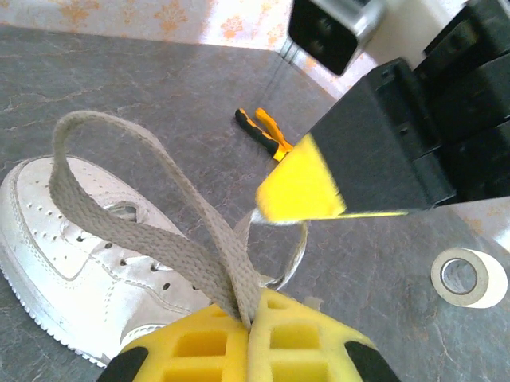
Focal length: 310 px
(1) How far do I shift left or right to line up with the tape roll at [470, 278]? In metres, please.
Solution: Right by 0.251 m.
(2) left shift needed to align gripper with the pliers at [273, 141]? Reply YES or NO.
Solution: NO.
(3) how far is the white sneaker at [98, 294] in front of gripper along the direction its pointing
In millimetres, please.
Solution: 41 mm.
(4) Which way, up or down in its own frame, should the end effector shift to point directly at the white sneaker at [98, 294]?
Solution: Down.
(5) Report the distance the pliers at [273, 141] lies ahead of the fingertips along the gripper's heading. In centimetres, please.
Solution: 33.1 cm.
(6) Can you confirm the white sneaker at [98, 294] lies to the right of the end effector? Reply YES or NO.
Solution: NO.
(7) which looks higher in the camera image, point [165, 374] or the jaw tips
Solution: The jaw tips.
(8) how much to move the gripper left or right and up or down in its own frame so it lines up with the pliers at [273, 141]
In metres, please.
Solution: Right by 0.023 m, then down by 0.048 m.
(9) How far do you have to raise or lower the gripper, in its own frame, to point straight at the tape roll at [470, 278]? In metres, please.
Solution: Down by 0.177 m.
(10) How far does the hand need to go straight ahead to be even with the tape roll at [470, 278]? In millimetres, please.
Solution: 216 mm.
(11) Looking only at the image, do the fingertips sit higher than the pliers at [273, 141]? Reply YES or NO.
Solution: NO.
